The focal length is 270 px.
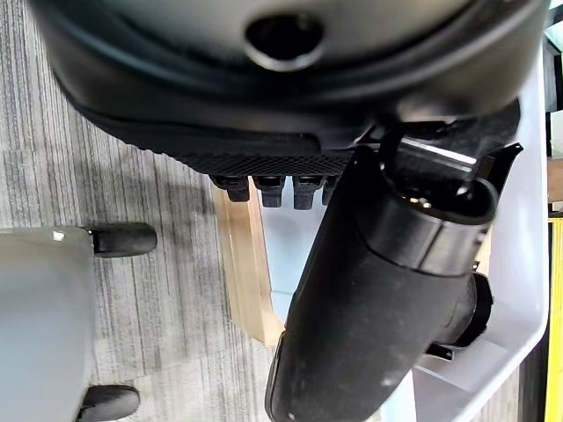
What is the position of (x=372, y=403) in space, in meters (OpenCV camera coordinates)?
(0.027, 0.061, 0.090)

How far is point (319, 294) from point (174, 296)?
1.934 feet

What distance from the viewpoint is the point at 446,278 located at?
6.8 cm

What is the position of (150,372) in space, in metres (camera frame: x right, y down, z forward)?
(-0.304, 0.322, 0.571)

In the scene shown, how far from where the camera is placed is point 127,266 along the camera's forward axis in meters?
0.536

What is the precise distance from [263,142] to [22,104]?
2.017 ft

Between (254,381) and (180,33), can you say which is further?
(254,381)

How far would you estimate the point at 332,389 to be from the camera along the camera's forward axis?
0.292ft

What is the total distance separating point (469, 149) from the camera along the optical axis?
0.202ft

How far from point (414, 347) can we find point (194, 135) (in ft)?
0.273

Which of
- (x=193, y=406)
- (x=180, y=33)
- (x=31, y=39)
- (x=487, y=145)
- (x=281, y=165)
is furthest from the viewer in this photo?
(x=193, y=406)

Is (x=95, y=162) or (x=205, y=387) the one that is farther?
(x=205, y=387)

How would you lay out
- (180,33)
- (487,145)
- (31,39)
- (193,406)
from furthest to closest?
1. (193,406)
2. (31,39)
3. (487,145)
4. (180,33)

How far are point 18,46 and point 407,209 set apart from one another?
676 mm

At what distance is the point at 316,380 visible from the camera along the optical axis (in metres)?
0.090

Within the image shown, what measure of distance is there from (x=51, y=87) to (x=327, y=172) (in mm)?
599

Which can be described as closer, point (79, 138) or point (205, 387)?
point (79, 138)

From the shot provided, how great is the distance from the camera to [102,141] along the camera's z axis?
0.504 metres

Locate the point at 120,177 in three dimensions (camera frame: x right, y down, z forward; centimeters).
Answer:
(-33.7, -8.7, 52.3)

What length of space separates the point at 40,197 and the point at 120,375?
37.5cm

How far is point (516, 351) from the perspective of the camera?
15.08 inches

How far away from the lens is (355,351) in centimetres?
8.2

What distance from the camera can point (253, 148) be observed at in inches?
2.70
